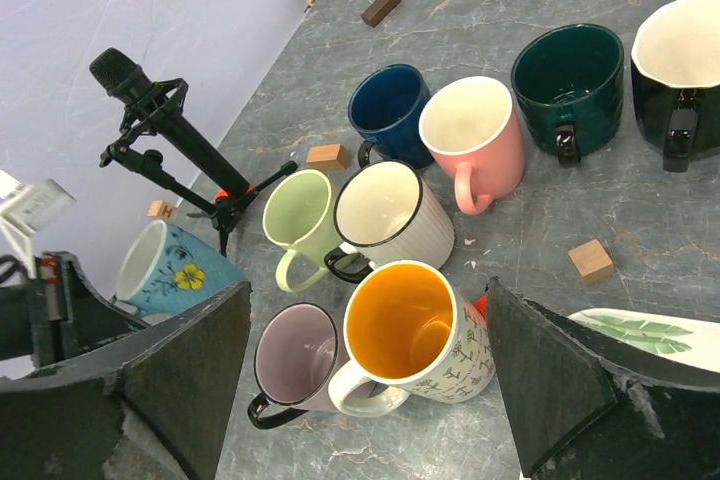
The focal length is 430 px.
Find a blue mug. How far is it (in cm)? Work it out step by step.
Pixel: (175, 272)
Edges: (150, 313), (203, 242)
Span in the image = sqrt((203 - 150)^2 + (313 - 242)^2) = 89 px
Real span: about 7.8 cm
Depth = focal length * real span / span in the image = 430 * 7.8 / 89 = 37.7 cm
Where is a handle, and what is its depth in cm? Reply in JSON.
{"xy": [369, 407], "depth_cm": 35.0}
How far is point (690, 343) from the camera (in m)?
0.307
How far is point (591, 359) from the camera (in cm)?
8.0
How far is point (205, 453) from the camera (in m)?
0.107
